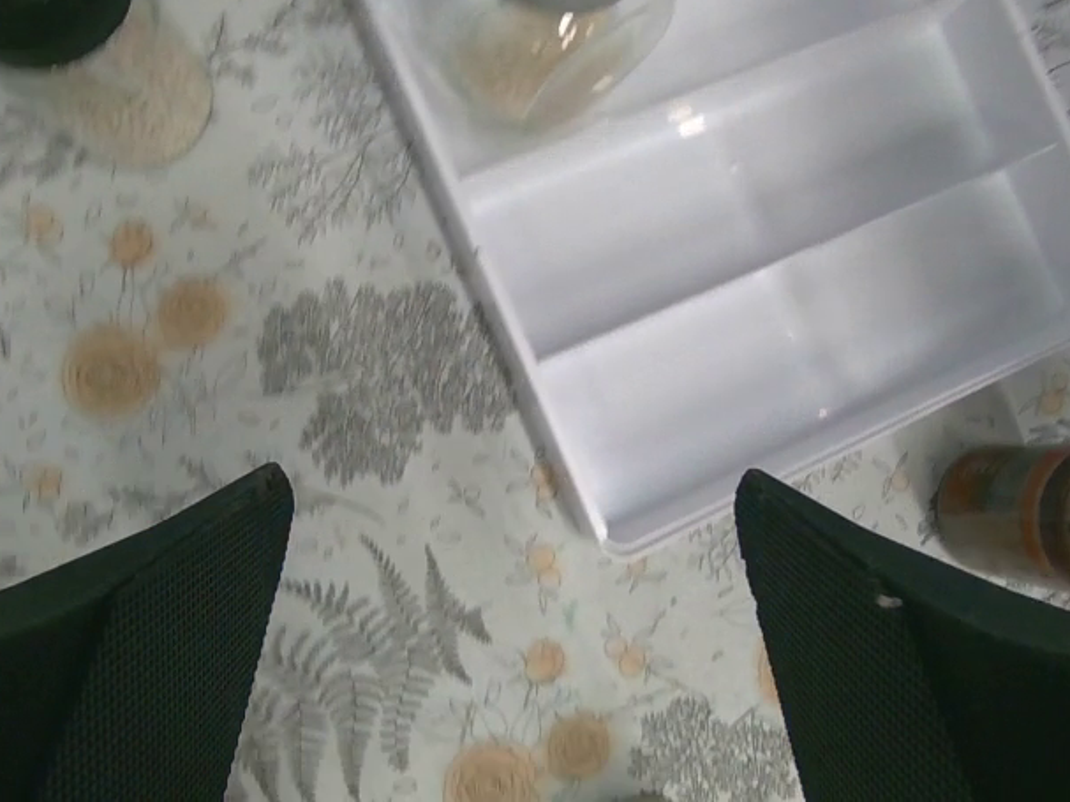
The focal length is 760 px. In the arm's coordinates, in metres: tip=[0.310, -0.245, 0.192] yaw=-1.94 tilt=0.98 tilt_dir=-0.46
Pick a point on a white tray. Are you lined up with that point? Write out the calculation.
White tray: pixel (806, 242)
Spot straight below the gripper: (464, 473)
Gap right in the image ≈ 0.157 m
Gap up in the image ≈ 0.109 m
Image right, in the arm's axes = (cos(yaw), sin(yaw)) = (cos(-1.94), sin(-1.94)) = (-0.361, -0.933)
Image up, in the arm's axes = (-sin(yaw), cos(yaw)) = (0.933, -0.361)
Move = gap right × image right + gap up × image up = 0.157 × (-0.361, -0.933) + 0.109 × (0.933, -0.361) = (0.045, -0.186) m
New position = tip + move = (0.310, -0.245) + (0.045, -0.186) = (0.355, -0.431) m
Distance to move = √(0.045² + (-0.186)²) = 0.191 m
Lined up (within 0.02 m)? 0.191 ≥ 0.02, so no
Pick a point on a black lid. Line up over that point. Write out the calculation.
Black lid: pixel (32, 9)
Spot straight below the gripper: (464, 473)
Gap right in the image ≈ -0.135 m
Gap up in the image ≈ 0.134 m
Image right, in the arm's axes = (cos(yaw), sin(yaw)) = (cos(-1.94), sin(-1.94)) = (-0.361, -0.933)
Image up, in the arm's axes = (-sin(yaw), cos(yaw)) = (0.933, -0.361)
Move = gap right × image right + gap up × image up = -0.135 × (-0.361, -0.933) + 0.134 × (0.933, -0.361) = (0.174, 0.078) m
New position = tip + move = (0.310, -0.245) + (0.174, 0.078) = (0.484, -0.167) m
Distance to move = √(0.174² + 0.078²) = 0.191 m
Already lined up (within 0.02 m)? 0.191 ≥ 0.02, so no
